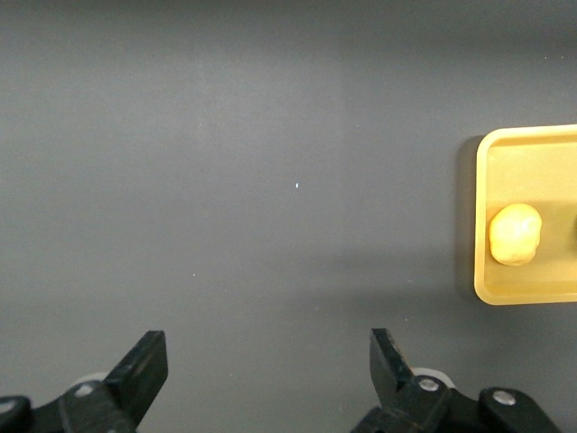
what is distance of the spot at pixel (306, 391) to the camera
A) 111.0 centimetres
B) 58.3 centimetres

B

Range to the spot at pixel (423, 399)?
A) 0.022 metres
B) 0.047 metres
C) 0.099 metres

C

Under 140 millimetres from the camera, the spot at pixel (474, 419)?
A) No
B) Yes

B

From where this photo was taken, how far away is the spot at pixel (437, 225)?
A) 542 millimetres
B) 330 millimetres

A

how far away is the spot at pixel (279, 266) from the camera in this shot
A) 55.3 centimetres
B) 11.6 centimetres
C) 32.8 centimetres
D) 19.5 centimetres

A

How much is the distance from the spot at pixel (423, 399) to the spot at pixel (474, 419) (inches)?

0.6 inches

